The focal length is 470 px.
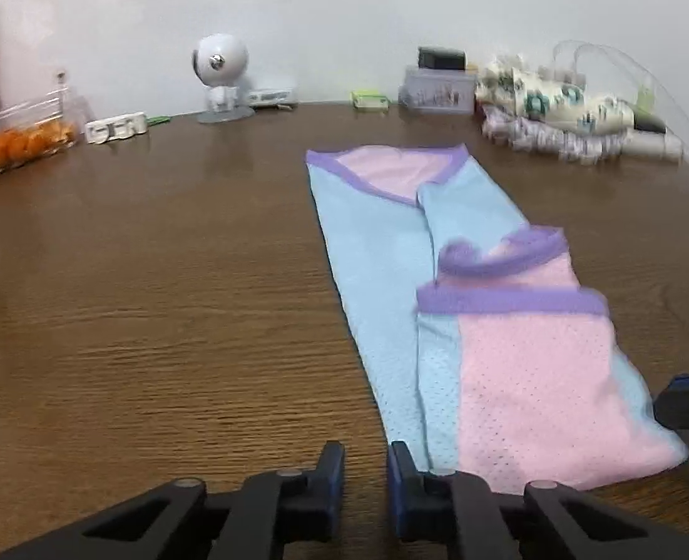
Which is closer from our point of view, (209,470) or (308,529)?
(308,529)

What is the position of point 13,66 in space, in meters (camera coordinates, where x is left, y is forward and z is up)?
(0.596, 0.620, 0.404)

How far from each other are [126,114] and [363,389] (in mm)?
631

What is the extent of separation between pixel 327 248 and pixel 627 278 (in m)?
0.22

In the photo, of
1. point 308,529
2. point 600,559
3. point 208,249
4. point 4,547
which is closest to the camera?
point 600,559

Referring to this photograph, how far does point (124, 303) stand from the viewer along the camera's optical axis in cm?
27.9

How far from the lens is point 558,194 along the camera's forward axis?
1.371ft

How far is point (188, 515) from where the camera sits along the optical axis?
7.5 cm

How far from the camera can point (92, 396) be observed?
21.0 centimetres

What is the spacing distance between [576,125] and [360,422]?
1.490ft

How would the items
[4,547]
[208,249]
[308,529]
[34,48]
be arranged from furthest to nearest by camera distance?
[34,48] → [208,249] → [4,547] → [308,529]

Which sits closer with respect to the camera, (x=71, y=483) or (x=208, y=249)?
(x=71, y=483)

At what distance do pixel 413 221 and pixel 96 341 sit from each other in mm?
233

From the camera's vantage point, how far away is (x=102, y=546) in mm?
60

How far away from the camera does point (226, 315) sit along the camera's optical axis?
0.26m

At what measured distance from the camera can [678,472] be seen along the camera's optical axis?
160 mm

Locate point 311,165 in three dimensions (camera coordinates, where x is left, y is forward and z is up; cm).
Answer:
(3.2, 45.2, 11.3)

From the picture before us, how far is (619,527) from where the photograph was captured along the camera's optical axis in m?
0.07

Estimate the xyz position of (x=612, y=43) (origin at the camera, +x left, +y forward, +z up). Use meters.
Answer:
(-0.423, 0.602, 0.402)

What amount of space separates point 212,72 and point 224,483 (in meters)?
0.60

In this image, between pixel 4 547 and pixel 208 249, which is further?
pixel 208 249

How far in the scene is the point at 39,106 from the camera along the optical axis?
2.154 feet

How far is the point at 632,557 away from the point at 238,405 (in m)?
0.18
